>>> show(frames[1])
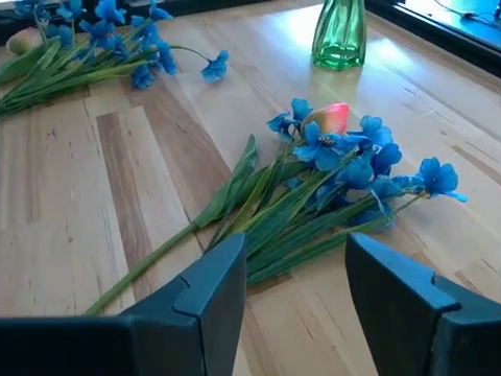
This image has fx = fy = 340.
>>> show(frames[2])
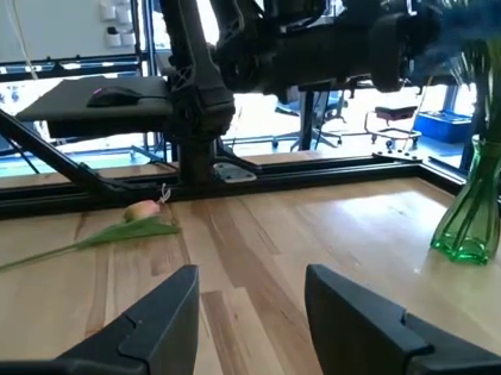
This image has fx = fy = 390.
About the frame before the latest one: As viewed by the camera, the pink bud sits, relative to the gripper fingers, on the left.
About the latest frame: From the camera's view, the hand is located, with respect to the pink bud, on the right.
